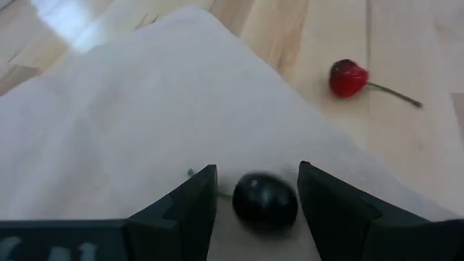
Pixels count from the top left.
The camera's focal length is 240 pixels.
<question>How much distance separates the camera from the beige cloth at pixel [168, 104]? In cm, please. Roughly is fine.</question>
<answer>14cm.</answer>
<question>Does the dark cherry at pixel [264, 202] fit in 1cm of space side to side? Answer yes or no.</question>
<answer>No.</answer>
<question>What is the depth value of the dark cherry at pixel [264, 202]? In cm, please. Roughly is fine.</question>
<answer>9cm.</answer>
